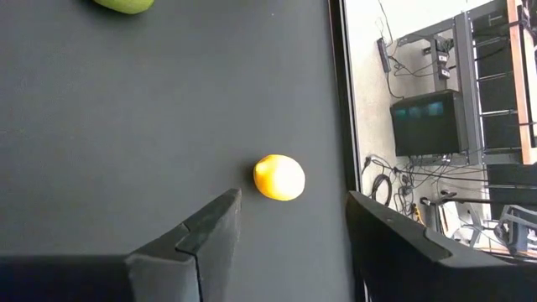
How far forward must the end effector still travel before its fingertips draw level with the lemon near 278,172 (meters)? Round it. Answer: 0.18
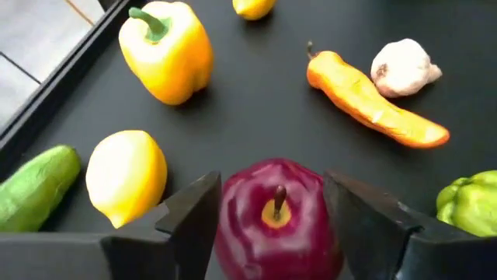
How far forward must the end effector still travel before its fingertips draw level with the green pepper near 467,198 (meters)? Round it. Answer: 0.02
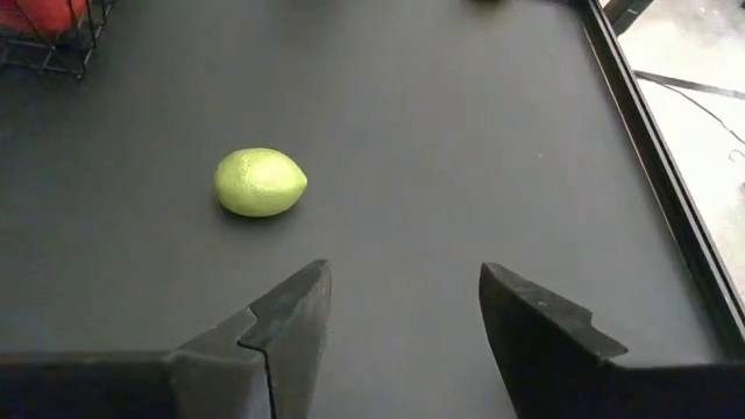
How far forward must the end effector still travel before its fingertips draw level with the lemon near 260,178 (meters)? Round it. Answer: 0.14
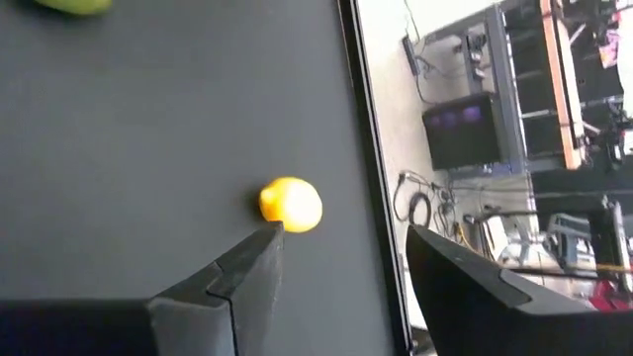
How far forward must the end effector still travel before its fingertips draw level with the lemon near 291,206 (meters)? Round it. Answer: 0.18
